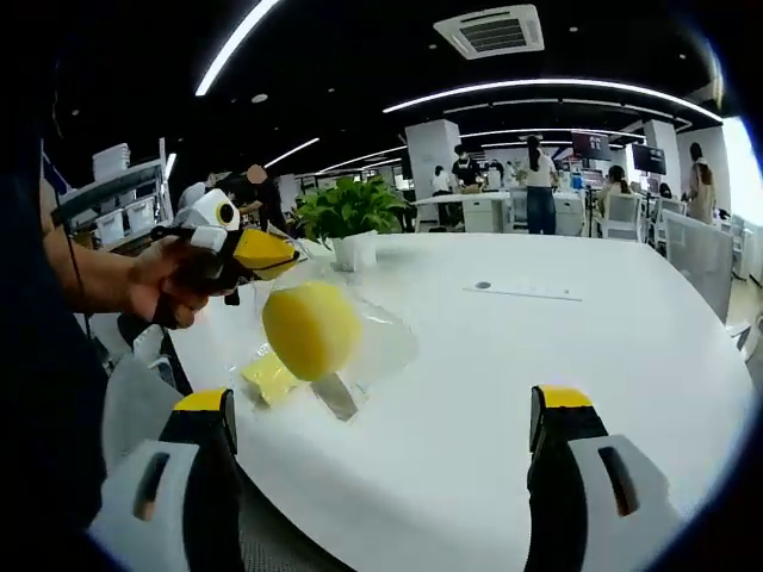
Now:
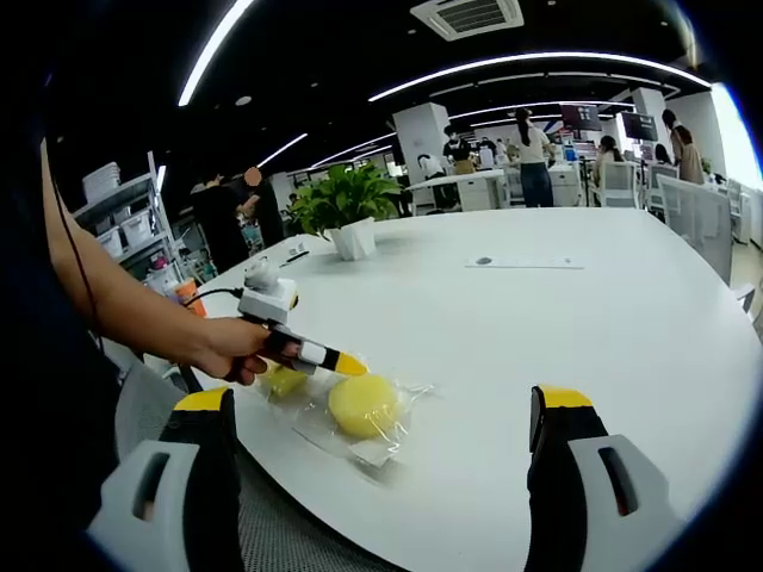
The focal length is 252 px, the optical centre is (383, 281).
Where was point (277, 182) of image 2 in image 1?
[284, 184]
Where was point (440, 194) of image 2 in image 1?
[444, 212]
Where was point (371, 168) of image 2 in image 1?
[379, 182]
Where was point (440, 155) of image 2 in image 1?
[449, 173]
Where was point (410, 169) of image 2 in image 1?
[417, 184]
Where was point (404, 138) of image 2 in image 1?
[414, 153]
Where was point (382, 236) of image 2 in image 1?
[383, 250]
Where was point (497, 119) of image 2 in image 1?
[508, 142]
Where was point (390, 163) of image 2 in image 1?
[398, 176]
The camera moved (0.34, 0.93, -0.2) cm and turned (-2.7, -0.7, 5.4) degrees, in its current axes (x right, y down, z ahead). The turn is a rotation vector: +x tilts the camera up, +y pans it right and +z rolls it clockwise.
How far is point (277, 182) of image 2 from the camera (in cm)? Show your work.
Same point in image 1: (284, 184)
Lens distortion: too large to triangulate
Estimated depth ≈ 504.7 cm
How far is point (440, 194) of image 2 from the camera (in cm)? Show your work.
Same point in image 1: (444, 212)
Lens distortion: small
Corrected for the turn = (444, 212) rotated by (2.7, 0.7, -5.4) degrees = (441, 193)
Shift in x = 441 - 440 = 1 px, too small to triangulate
Estimated depth ≈ 379.7 cm
